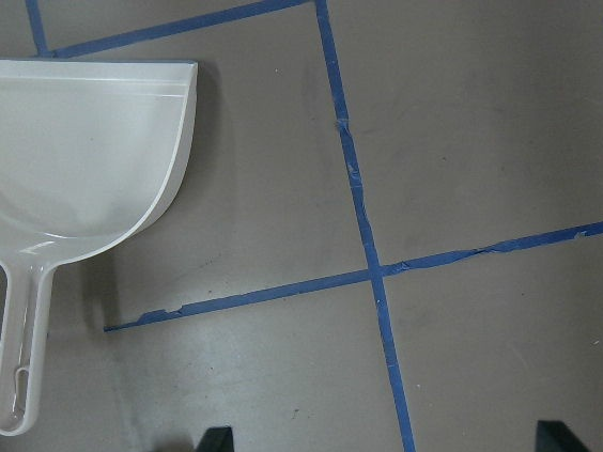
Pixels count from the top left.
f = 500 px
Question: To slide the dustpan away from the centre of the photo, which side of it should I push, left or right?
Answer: right

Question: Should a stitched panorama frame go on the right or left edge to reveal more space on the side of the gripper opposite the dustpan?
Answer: right

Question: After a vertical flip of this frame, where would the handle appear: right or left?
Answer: left

